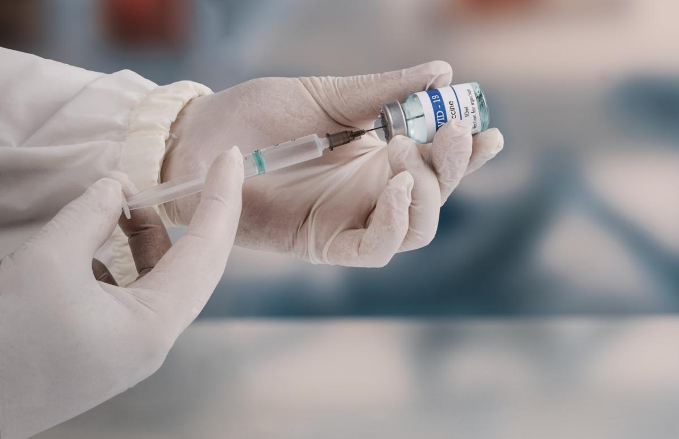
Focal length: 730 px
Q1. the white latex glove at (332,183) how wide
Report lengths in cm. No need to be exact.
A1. To grasp the white latex glove at (332,183), the gripper must open about 10 centimetres.

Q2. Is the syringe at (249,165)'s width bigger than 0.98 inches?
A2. nope

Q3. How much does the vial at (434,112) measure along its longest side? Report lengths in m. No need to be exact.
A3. In real life, the vial at (434,112) is about 0.05 metres long.

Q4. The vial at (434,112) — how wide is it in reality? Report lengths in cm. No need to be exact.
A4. The real width of the vial at (434,112) is roughly 2 centimetres.

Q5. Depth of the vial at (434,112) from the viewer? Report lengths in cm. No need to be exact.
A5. The vial at (434,112) lies at roughly 33 centimetres from the camera.

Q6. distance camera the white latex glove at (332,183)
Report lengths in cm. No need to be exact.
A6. In camera coordinates, the white latex glove at (332,183) has a depth of 40 centimetres.

